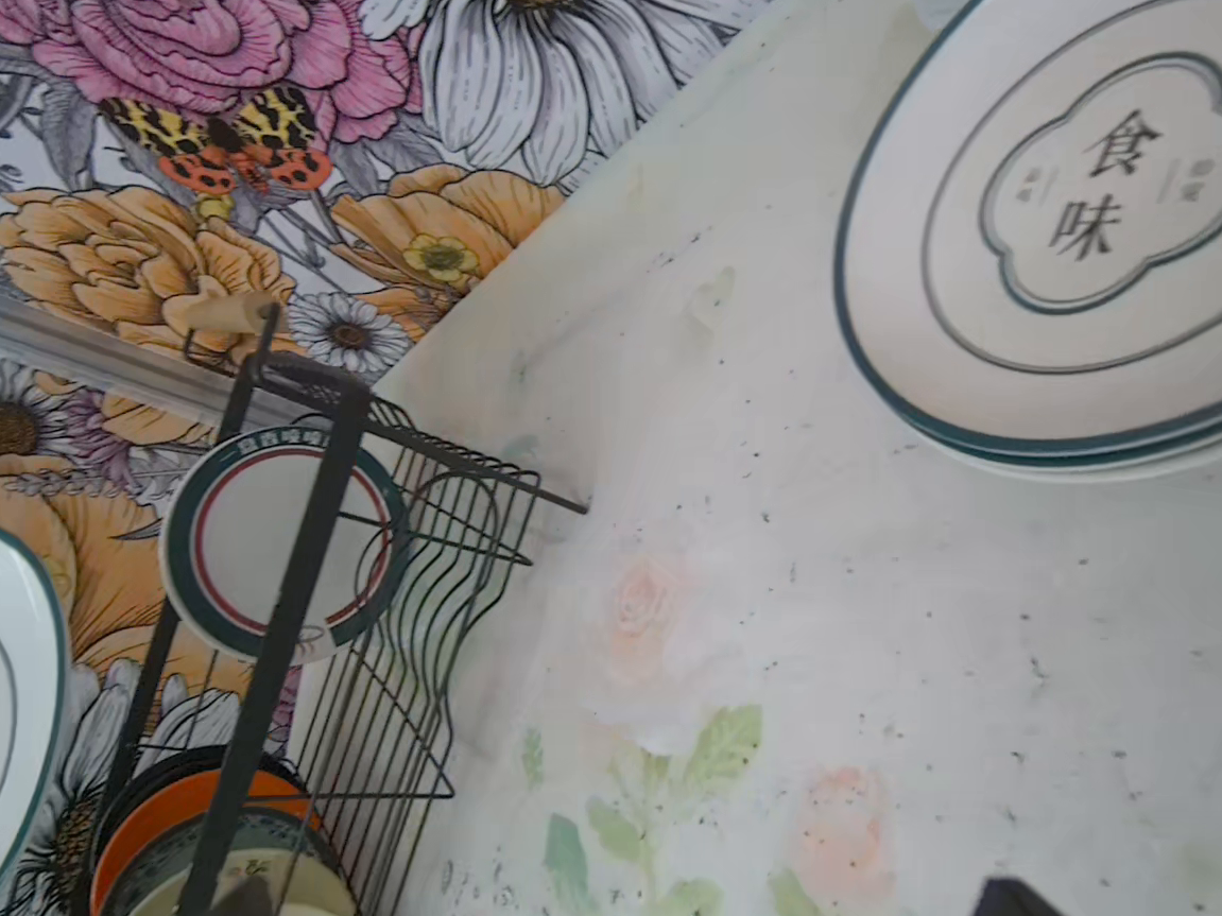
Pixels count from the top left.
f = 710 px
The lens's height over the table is 241 mm.
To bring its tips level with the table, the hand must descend 171 mm.
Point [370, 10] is 171 mm above the table.
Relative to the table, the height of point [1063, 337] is 19 mm.
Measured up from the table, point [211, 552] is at 142 mm.
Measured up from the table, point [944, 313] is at 24 mm.
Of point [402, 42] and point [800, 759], point [402, 42] is higher.
